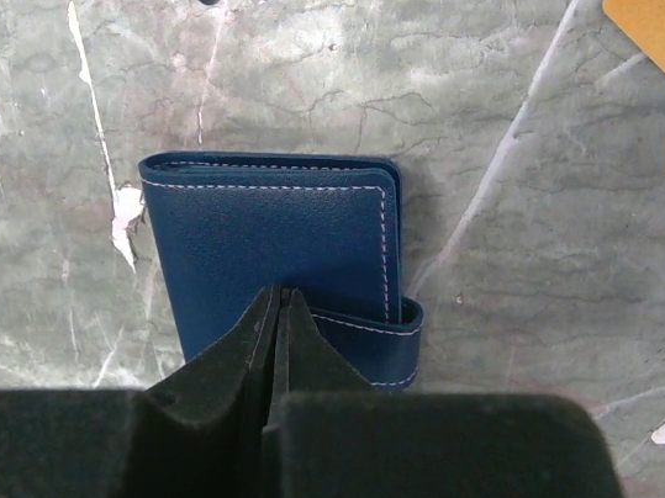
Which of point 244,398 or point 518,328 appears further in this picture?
point 518,328

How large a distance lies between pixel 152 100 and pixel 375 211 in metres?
0.076

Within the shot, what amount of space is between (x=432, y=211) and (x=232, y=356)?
0.073m

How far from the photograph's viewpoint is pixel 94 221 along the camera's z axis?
0.597 feet

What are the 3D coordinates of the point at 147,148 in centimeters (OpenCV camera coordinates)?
(-5.7, -3.1, 16.1)

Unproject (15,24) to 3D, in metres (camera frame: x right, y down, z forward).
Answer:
(-0.096, -0.068, 0.154)

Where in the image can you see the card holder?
[268, 247]

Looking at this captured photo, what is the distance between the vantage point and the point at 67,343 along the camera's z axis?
0.219m

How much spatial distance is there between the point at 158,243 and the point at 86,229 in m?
0.053

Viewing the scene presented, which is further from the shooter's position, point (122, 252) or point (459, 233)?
point (122, 252)

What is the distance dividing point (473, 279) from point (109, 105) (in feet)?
0.390

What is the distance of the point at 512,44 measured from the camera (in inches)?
4.71

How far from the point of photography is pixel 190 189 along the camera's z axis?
0.136 meters

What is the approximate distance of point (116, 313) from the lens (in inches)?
7.92

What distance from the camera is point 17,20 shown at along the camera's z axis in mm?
153

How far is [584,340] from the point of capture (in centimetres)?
14.9

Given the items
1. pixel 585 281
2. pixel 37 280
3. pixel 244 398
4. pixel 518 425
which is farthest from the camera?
pixel 37 280

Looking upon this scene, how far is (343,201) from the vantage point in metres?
0.128
